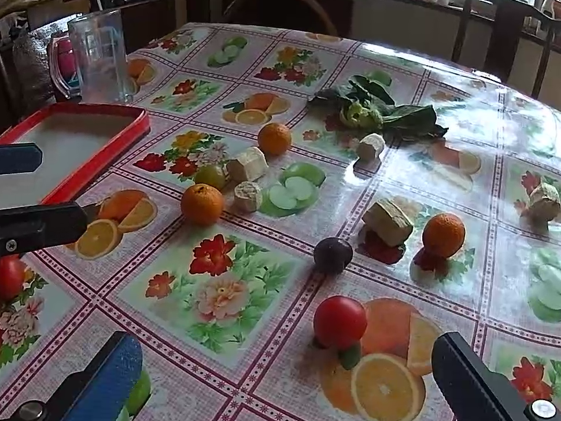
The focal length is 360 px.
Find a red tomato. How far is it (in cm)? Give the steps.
Location: (339, 323)
Opposite edges: (314, 318), (366, 327)
Size in pixels = √((366 − 314)² + (327 − 318)²) = 53 px
Physical size ≈ 3.1 cm
Distance from the camera = focal length × physical size ÷ size in pixels = 360 × 3.1 ÷ 53 = 21.1 cm
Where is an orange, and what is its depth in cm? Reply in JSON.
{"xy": [387, 394], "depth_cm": 18.5}
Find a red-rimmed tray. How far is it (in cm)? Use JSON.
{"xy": [79, 137], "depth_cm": 39.0}
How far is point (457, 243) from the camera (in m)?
0.25
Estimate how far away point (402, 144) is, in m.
0.39
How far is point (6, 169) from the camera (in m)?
0.17
